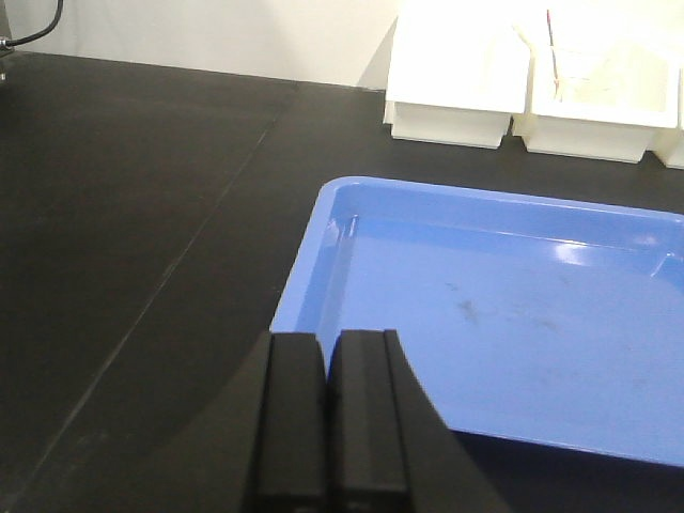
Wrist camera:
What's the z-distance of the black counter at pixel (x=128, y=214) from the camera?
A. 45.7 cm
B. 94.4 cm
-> A
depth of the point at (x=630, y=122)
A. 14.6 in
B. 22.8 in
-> B
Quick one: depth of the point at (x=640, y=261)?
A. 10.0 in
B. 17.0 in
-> B
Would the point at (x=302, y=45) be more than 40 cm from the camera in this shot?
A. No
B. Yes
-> B
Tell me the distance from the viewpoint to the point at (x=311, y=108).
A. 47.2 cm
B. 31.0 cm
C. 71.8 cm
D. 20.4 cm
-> C
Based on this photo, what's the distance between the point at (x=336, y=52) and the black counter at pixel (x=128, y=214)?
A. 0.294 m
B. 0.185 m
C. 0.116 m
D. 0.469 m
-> D
